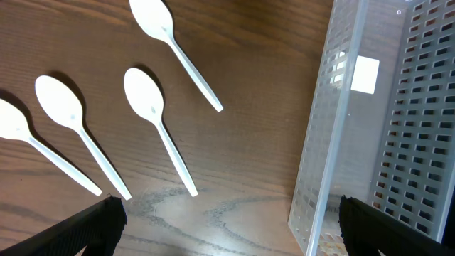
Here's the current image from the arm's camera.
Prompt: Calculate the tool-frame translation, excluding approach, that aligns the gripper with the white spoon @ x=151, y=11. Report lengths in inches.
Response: 3.5 in to the left, 3.0 in up

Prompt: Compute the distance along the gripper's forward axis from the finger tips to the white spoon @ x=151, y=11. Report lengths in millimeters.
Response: around 224 mm

